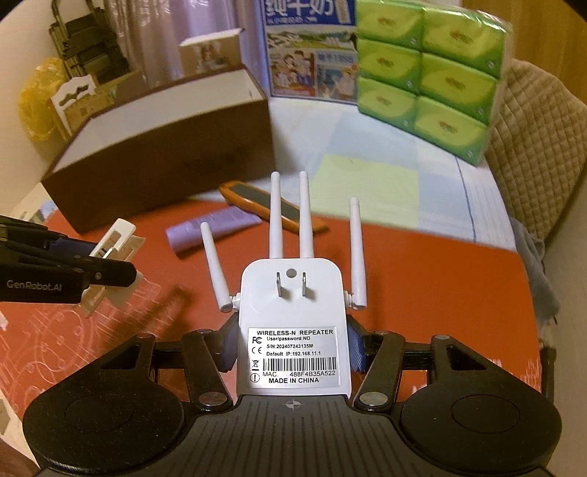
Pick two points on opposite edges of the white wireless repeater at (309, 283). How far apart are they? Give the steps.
True span ≈ 8.4 cm
Opposite edges: (215, 292), (365, 279)
Span in the image = √((365 − 215)² + (292 − 279)²) = 151 px
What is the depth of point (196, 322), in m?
0.249
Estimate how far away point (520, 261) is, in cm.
26.0
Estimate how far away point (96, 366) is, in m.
0.060
